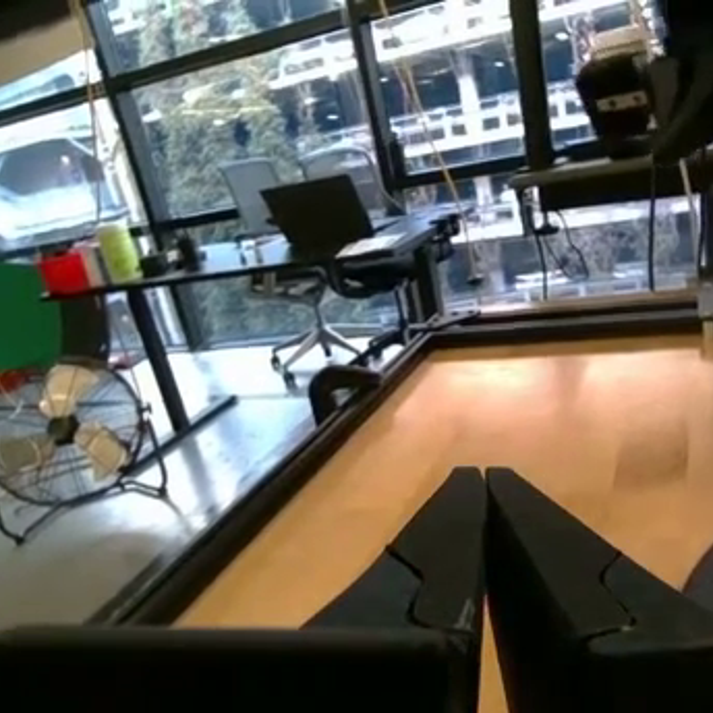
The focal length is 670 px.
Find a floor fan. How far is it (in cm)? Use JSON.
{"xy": [63, 425], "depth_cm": 247.3}
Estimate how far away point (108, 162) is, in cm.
379.9
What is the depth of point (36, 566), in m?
2.241
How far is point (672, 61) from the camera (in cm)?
46.9
